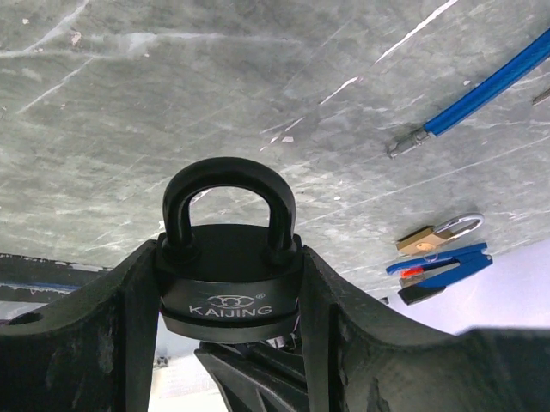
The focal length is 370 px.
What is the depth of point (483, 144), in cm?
31.4
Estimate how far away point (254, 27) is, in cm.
18.1
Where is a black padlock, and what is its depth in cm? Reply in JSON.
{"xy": [227, 265], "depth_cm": 13.0}
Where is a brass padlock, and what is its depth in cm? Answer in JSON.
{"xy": [424, 240], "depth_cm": 46.3}
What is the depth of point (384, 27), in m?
0.19
